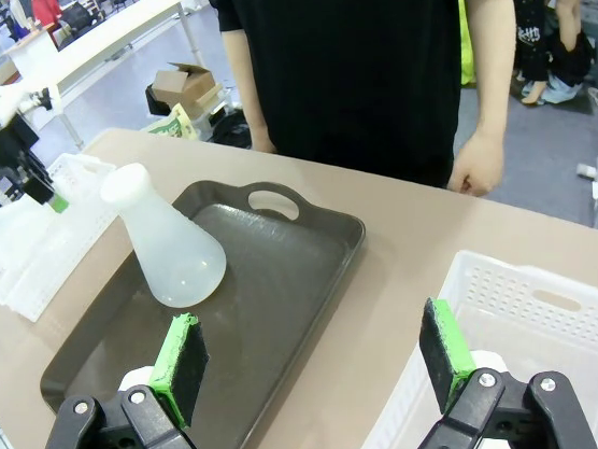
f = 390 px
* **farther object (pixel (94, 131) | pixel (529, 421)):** Pixel (94, 131)
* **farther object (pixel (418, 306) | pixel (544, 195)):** Pixel (544, 195)
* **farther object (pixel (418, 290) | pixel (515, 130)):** Pixel (515, 130)
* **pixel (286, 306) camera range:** 0.432m
